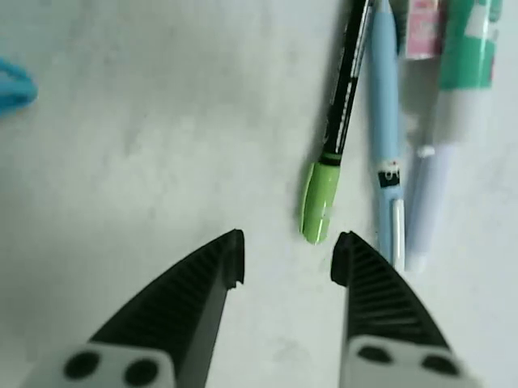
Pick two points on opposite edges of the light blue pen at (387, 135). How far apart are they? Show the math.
Actual span ≈ 1.4 cm
Endpoints: (370, 136), (399, 135)
Apparent span = √((399 - 370)² + (136 - 135)²) = 29 px
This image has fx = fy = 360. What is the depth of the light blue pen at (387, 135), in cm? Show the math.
Distance = focal length · actual span / apparent span = 360 · 1.4 / 29 = 17.4 cm
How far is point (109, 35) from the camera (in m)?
0.169
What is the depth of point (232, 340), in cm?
21.6
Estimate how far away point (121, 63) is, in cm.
17.2
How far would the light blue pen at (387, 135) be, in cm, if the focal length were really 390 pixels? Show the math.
Distance = focal length · actual span / apparent span = 390 · 1.4 / 29 = 18.8 cm
